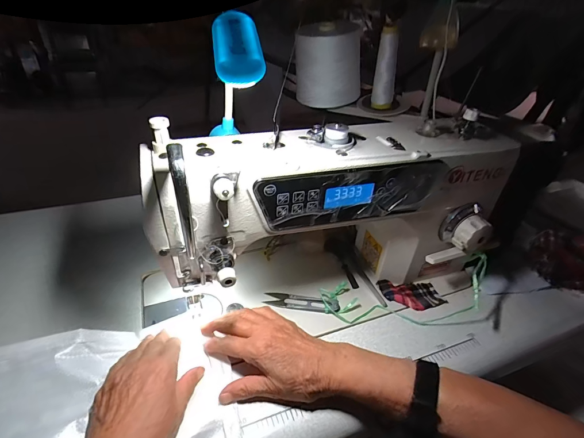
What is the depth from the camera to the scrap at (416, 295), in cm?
46.7
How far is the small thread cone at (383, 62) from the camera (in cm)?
72.0
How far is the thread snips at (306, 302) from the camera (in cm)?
44.7
